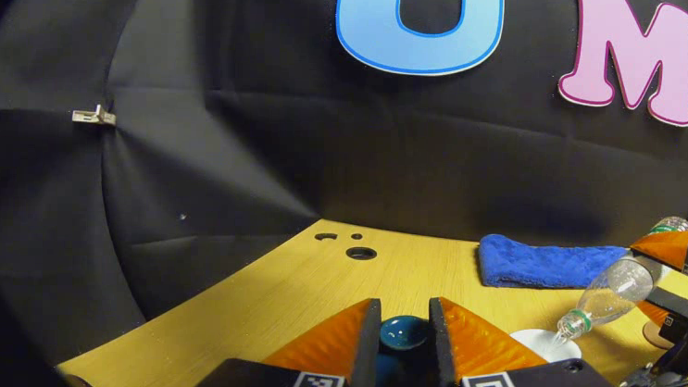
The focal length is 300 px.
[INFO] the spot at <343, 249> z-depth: 555 mm
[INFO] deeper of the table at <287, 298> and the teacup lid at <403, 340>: the table
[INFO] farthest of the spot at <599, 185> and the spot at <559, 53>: the spot at <599, 185>
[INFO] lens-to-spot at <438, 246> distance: 574 mm
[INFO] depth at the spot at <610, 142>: 358 mm
